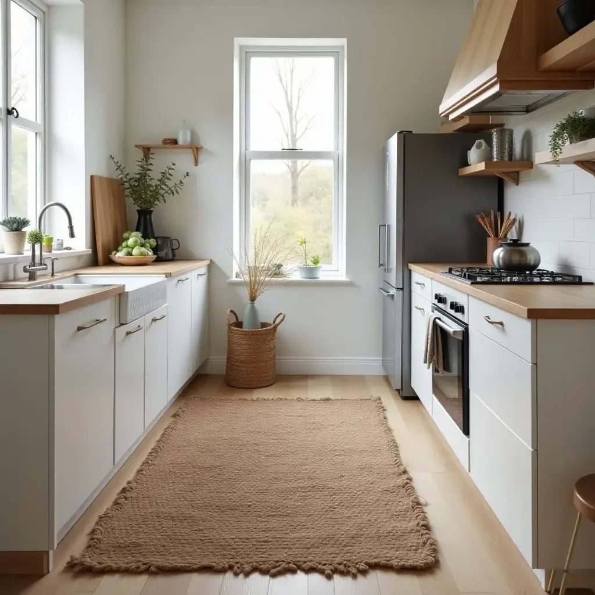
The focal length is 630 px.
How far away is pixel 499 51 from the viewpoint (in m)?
2.59

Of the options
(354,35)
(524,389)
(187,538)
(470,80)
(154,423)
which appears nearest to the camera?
(524,389)

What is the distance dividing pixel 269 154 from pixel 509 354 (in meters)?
3.31

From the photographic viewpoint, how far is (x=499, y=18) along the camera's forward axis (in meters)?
2.75

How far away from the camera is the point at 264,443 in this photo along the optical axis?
10.7ft

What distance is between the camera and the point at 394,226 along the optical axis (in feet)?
13.5

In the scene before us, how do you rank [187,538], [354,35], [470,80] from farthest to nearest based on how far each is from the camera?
[354,35] → [470,80] → [187,538]

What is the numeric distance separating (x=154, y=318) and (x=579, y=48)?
2214 mm

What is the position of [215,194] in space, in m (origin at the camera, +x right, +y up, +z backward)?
(-0.61, 0.77, -4.75)

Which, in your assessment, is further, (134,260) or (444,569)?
(134,260)

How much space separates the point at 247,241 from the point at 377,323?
1.20 m

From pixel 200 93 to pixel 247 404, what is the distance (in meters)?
2.35

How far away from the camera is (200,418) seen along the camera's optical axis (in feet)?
12.2

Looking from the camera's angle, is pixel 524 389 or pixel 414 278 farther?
pixel 414 278

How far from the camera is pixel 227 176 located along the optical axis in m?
4.74

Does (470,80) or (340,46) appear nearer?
(470,80)

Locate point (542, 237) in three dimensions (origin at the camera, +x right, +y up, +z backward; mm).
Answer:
(1308, 321, -3373)

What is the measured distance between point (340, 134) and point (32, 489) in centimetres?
369

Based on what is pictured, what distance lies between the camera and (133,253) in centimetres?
408

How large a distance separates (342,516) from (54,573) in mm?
1024

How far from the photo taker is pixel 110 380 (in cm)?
254

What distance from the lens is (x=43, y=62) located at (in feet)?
12.7

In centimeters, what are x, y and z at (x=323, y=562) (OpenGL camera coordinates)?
(8, -87, -207)
